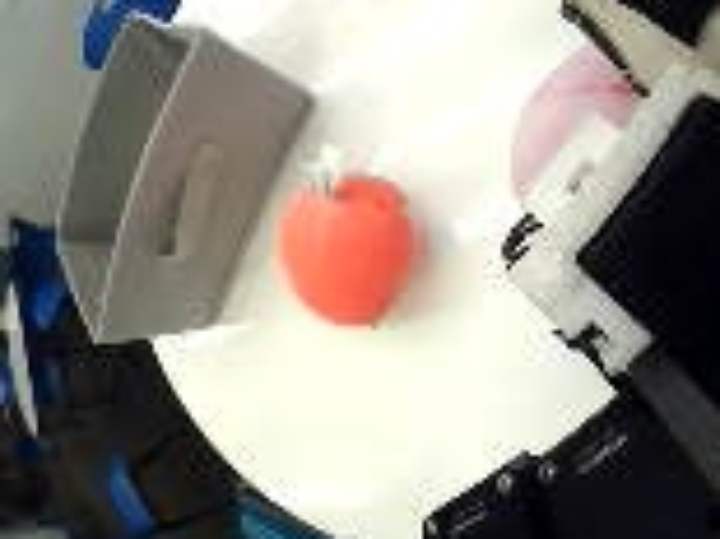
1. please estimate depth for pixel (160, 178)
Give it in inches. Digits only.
11.2
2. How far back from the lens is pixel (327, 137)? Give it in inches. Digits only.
14.0
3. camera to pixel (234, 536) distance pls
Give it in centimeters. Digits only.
169.1
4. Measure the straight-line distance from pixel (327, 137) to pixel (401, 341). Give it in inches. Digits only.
8.8
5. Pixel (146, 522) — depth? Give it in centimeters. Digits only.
133.6
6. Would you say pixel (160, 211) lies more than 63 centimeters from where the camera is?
no
